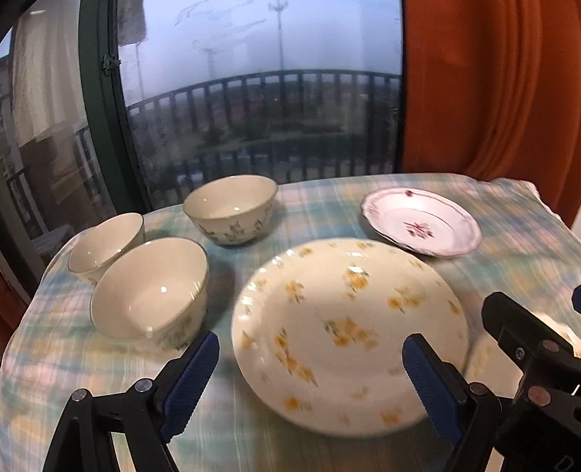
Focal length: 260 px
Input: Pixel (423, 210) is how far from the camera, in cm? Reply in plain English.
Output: It's 37.1 cm away.
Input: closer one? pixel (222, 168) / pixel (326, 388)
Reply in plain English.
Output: Pixel (326, 388) is in front.
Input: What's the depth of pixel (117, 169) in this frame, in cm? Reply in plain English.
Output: That's 51.2 cm.
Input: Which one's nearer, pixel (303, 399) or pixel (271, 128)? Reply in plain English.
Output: Pixel (303, 399), it seems.
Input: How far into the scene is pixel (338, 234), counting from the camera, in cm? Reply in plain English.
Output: It's 34.7 cm away.
